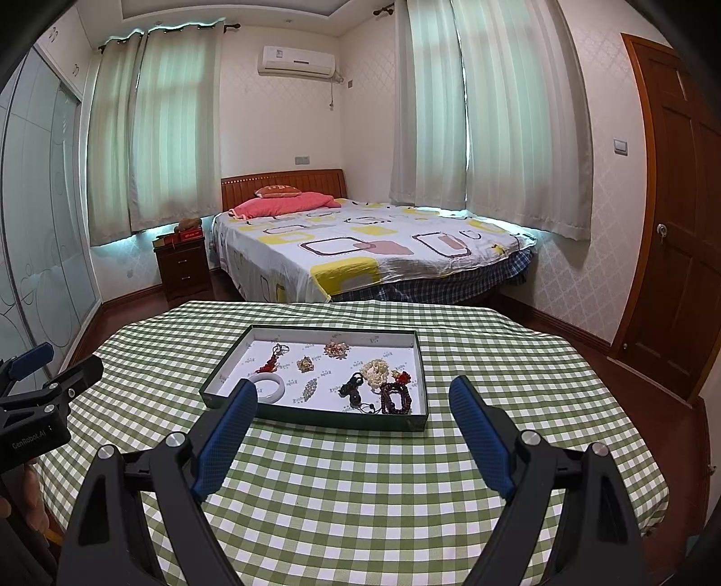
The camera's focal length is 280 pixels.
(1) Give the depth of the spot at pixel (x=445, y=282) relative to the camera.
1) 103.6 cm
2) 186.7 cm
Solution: 1) 103.6 cm
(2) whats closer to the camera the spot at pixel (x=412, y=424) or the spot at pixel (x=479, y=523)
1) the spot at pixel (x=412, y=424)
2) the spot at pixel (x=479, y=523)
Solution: 2) the spot at pixel (x=479, y=523)
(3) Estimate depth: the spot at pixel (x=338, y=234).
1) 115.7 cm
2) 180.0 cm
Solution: 1) 115.7 cm
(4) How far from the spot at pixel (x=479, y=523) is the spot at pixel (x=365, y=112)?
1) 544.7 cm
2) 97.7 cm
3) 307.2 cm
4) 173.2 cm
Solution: 3) 307.2 cm
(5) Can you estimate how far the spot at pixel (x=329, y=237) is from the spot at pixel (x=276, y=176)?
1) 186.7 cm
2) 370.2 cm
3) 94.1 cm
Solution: 1) 186.7 cm
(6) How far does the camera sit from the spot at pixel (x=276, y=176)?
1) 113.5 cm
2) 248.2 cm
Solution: 2) 248.2 cm
